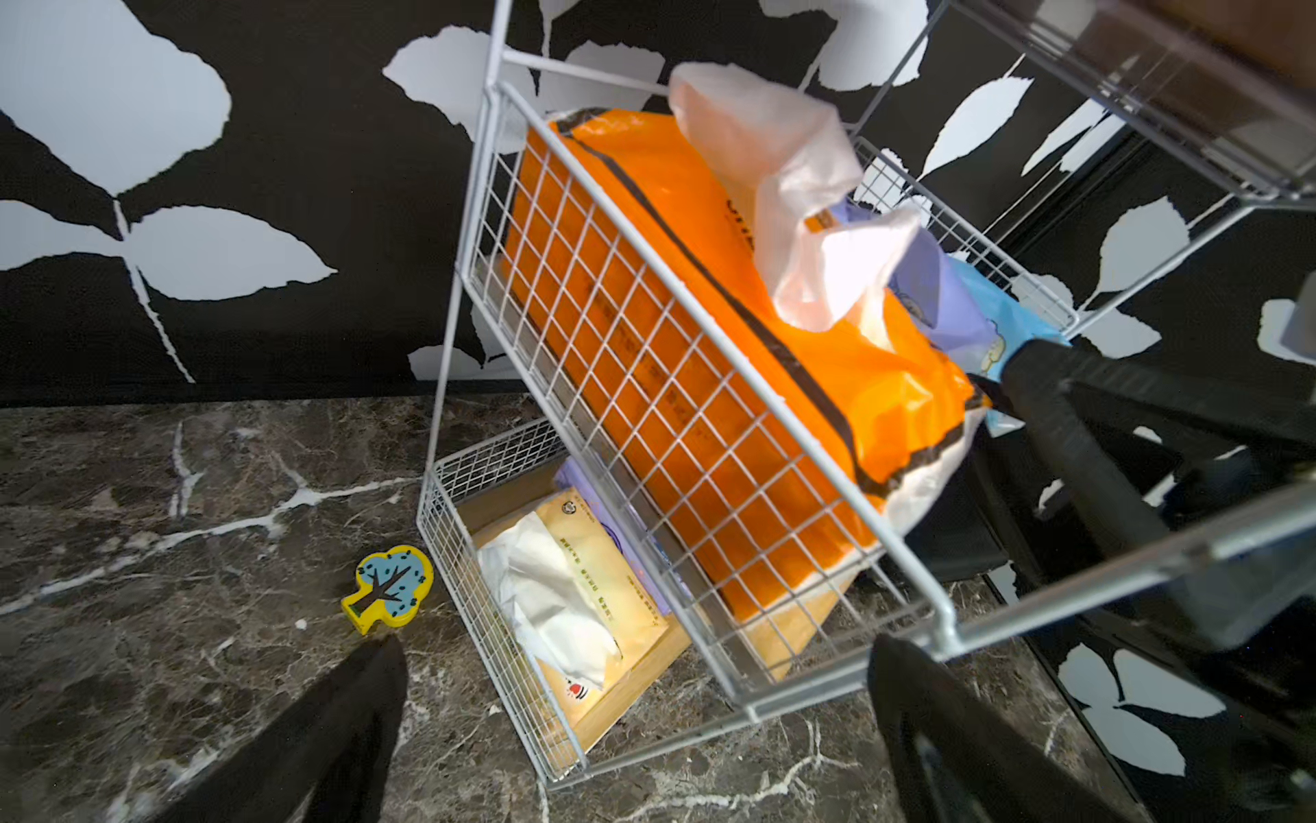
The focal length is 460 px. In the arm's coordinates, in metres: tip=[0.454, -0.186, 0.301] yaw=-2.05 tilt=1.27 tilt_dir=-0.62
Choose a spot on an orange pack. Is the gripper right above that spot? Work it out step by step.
Orange pack: pixel (701, 441)
Going straight down, the gripper lands at: (457, 805)
Gap right in the picture ≈ 0.024 m
Gap up in the picture ≈ 0.067 m
Picture right, in the arm's axes = (cos(yaw), sin(yaw)) = (cos(-2.05), sin(-2.05)) = (-0.461, -0.887)
Picture up, in the arm's axes = (-sin(yaw), cos(yaw)) = (0.887, -0.461)
Move = gap right * picture right + gap up * picture up = 0.024 * (-0.461, -0.887) + 0.067 * (0.887, -0.461) = (0.048, -0.052) m
Target = tip + move = (0.454, -0.186) + (0.048, -0.052) = (0.502, -0.238) m
Distance to move = sqrt(0.048^2 + (-0.052)^2) = 0.071 m
Lined up (within 0.02 m)? 0.071 >= 0.02, so no
